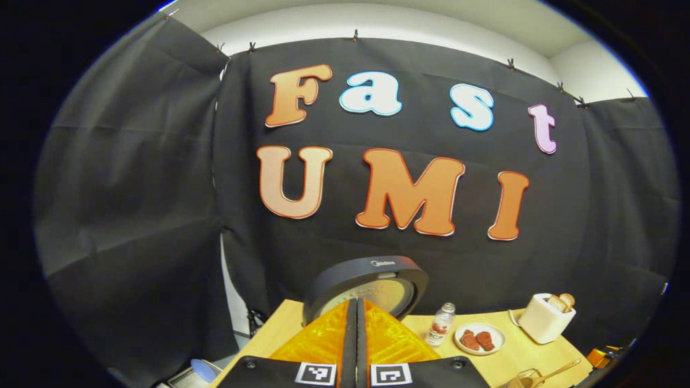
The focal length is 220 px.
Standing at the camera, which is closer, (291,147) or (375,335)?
(375,335)

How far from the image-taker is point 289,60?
2.698ft

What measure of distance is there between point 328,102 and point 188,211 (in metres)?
0.75

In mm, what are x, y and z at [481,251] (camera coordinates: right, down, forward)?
(539, 246, 704)

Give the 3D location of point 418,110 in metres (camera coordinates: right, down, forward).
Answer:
(0.272, -0.367, 0.734)

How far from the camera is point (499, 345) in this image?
40.4 cm

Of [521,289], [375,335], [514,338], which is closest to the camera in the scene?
[375,335]

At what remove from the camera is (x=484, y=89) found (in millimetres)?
674

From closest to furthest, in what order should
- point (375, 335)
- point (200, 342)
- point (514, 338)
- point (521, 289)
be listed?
point (375, 335), point (514, 338), point (200, 342), point (521, 289)

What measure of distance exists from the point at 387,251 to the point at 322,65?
927 millimetres

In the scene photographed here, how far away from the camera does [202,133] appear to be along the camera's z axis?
2.616ft

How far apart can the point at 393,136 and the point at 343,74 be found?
0.38 m

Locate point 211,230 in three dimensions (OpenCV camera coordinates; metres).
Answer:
(-0.614, 0.172, 0.840)

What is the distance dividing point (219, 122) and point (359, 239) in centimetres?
90.1

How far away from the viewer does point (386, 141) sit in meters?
0.76

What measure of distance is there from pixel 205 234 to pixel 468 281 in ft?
3.77

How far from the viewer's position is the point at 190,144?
729 mm

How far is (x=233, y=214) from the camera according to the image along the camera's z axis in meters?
0.93

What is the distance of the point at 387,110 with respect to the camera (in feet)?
2.48

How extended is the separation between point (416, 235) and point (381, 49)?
2.999ft

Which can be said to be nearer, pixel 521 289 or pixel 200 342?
pixel 200 342

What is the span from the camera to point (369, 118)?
2.521 ft

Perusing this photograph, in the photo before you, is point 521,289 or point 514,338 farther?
point 521,289
